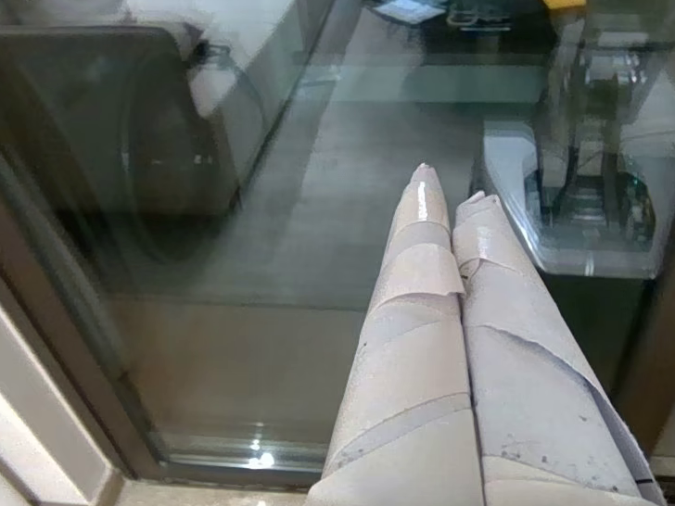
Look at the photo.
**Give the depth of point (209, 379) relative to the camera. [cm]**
106.1

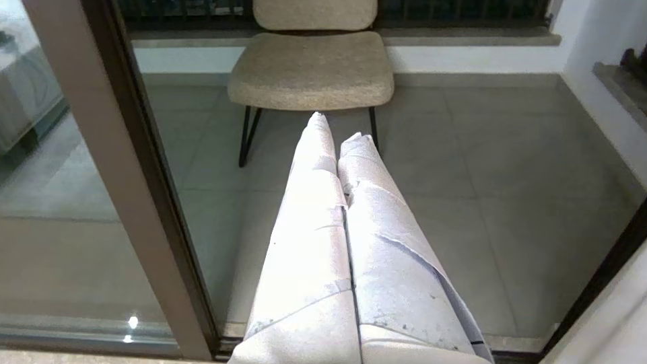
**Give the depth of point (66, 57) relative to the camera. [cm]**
56.2

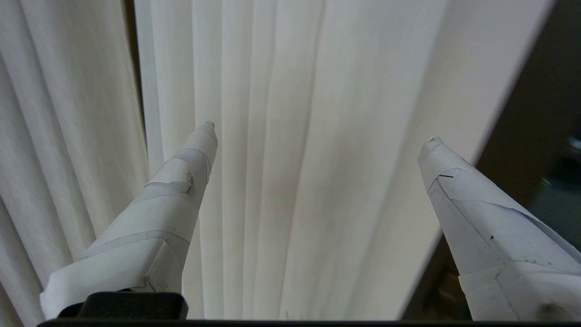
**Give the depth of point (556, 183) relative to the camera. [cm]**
36.3

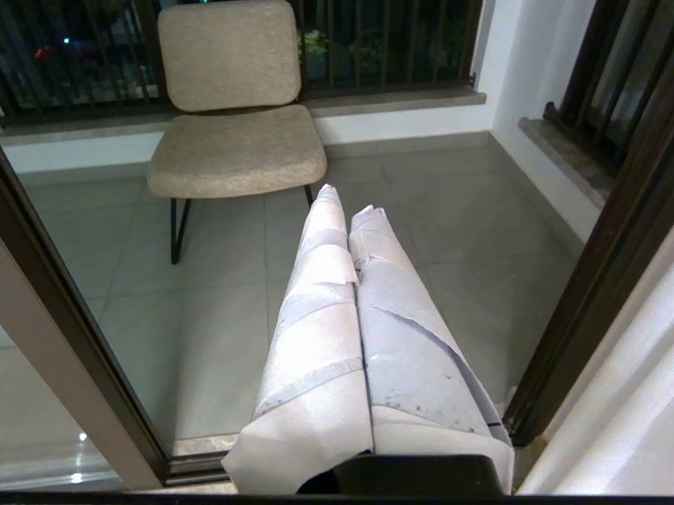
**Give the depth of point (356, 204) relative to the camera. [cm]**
196.5

